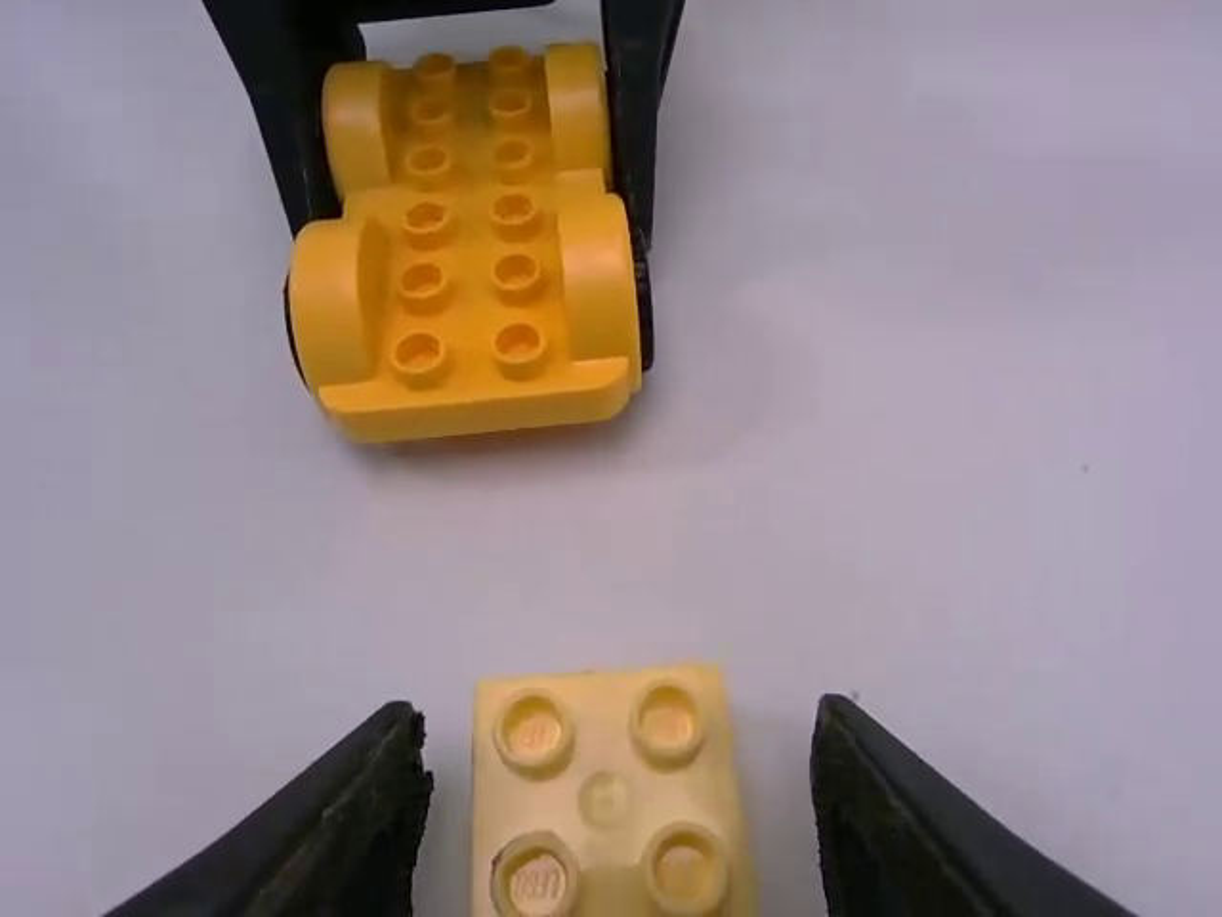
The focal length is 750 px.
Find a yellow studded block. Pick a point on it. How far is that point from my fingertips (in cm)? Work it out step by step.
Where the fingertips would meet: at (618, 742), depth ~ 9.5 cm
Yellow studded block: at (608, 810), depth ~ 8.5 cm
Forward = object depth - fingertip depth = 8.5 - 9.5 = -1.0 cm
Right of the fingertips ~ -0.1 cm
Down from the fingertips ~ 0.4 cm
Straight-line distance = sqrt(forward**2 + right**2 + down**2) = sqrt((-1.0)**2 + (-0.1)**2 + 0.4**2) = 1.1 cm
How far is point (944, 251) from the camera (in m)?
0.169
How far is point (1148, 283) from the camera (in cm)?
16.2
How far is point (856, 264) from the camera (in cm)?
16.6
